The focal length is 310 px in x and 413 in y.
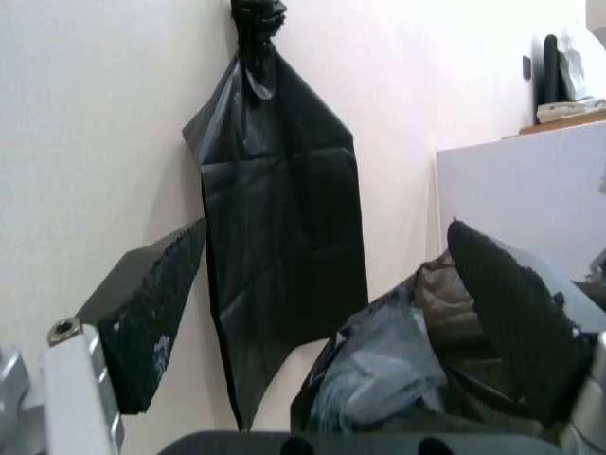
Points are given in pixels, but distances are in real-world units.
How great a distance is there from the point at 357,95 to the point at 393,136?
0.147m

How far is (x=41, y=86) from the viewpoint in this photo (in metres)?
0.278

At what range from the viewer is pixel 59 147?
0.287 meters

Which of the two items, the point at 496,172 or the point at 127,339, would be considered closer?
the point at 127,339

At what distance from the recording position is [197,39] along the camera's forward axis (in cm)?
38.4

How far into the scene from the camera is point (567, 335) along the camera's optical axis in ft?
0.236

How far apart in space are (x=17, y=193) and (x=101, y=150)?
0.073m

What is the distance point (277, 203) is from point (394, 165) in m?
0.380

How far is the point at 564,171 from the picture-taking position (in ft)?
2.222

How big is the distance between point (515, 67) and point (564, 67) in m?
0.329

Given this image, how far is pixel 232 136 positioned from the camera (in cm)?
39.2

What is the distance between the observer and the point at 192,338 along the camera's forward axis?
378 mm

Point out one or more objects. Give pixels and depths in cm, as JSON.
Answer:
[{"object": "knotted black bag", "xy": [279, 209], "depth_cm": 44.9}]

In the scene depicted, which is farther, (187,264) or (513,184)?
(513,184)

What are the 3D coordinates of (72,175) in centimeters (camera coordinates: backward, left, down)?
(-29.3, 22.1, -4.0)

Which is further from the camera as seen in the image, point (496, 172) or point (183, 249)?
point (496, 172)

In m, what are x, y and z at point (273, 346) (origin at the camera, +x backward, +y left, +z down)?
(-0.431, 0.039, 0.122)

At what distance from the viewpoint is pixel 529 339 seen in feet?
0.270
